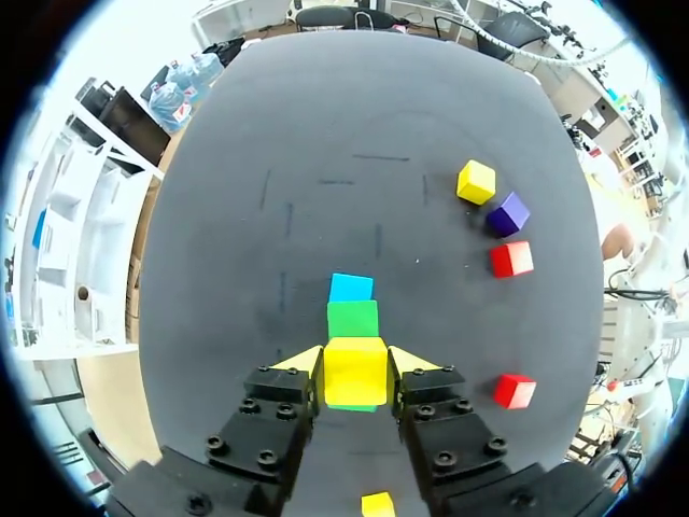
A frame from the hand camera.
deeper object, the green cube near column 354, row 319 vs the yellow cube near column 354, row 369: the green cube
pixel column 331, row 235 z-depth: 20.3 centimeters
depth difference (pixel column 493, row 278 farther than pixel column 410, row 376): 12.3 centimeters
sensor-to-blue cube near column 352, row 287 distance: 16.8 centimeters
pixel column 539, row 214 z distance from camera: 20.8 centimeters
